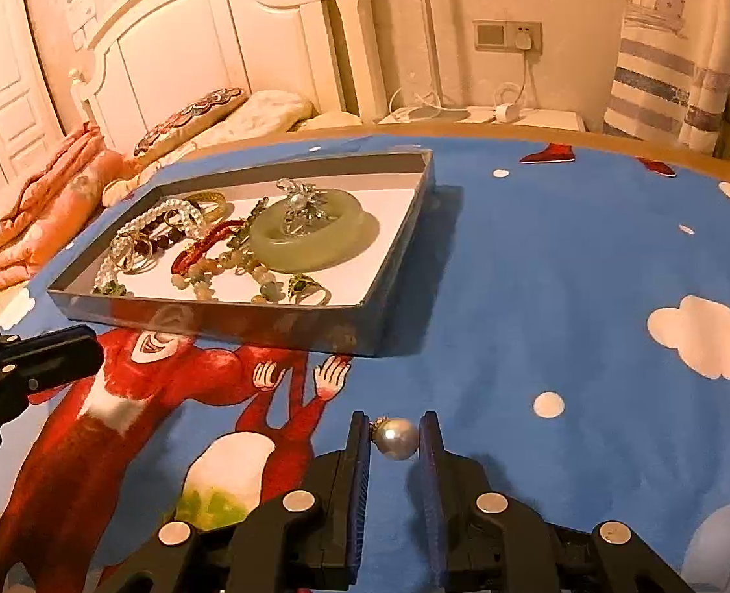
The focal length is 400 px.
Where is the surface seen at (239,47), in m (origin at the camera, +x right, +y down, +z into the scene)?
(-0.411, -0.805, 1.060)

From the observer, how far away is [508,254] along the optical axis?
0.726 ft

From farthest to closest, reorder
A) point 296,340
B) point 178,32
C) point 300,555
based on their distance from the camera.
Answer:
point 178,32 → point 296,340 → point 300,555

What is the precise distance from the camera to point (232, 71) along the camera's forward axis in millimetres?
1131

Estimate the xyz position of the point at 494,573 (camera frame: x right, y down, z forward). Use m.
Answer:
(0.024, 0.053, 0.060)

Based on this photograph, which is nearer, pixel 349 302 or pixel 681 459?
pixel 681 459

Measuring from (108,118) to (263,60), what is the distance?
3.249 feet

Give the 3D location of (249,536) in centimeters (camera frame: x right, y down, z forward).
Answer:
(-2.3, 4.6, 6.5)

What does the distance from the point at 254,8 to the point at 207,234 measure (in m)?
1.075

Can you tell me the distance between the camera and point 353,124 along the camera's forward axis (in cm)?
100.2

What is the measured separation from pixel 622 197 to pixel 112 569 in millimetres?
384

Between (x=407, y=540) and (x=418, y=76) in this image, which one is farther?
(x=418, y=76)

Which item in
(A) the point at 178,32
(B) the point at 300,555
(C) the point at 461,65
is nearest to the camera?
(B) the point at 300,555

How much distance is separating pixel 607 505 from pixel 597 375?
0.194 feet

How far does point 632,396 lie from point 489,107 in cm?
99.7

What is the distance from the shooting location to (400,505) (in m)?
0.128

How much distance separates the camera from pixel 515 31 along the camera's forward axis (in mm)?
799

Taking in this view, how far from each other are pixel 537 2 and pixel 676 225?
2.855 feet

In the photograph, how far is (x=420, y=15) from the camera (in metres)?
0.867

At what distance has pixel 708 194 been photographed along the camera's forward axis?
0.782ft

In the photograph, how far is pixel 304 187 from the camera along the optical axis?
281mm

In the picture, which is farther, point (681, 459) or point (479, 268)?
point (479, 268)

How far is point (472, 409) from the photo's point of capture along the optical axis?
0.497 ft
